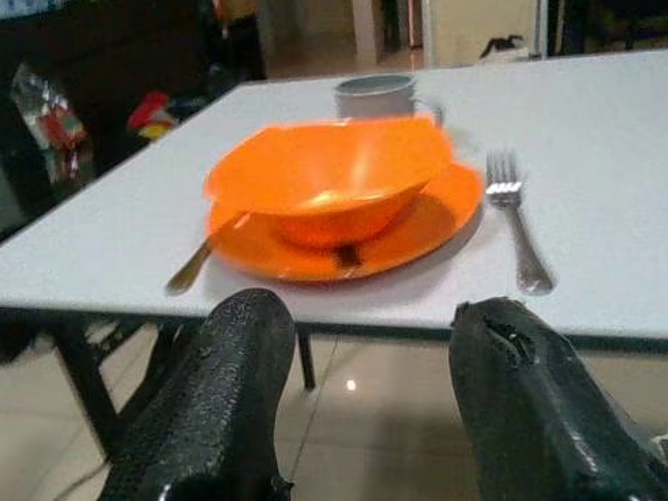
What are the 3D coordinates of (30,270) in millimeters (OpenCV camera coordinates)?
(-263, 17, 473)

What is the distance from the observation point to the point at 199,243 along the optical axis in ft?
1.52

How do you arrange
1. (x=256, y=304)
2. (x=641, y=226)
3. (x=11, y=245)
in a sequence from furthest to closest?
(x=11, y=245) → (x=641, y=226) → (x=256, y=304)

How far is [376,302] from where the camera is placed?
36.7 centimetres

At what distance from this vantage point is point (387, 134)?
47.3cm

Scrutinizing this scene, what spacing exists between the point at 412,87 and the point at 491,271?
230 mm

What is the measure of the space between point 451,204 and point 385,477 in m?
0.72

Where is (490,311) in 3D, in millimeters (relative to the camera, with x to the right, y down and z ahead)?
(26, 10, 92)

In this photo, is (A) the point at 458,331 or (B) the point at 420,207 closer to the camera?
(A) the point at 458,331

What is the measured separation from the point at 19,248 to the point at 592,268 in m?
0.49

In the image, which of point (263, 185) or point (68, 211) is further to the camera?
point (68, 211)

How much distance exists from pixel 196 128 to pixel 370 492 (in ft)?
2.27

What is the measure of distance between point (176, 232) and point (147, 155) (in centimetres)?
26.4

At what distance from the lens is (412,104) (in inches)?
20.93

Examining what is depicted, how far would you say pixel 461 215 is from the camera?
0.42 meters

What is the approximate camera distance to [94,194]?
61.0 cm

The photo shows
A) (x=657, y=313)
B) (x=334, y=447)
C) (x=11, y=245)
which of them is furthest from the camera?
(x=334, y=447)

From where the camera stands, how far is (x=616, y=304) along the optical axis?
332 mm

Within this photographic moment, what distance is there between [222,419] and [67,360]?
1.689 feet

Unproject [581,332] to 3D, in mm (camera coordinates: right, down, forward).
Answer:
(141, 47, 316)

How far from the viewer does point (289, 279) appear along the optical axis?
15.06 inches

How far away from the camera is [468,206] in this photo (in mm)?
432

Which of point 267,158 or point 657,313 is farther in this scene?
point 267,158
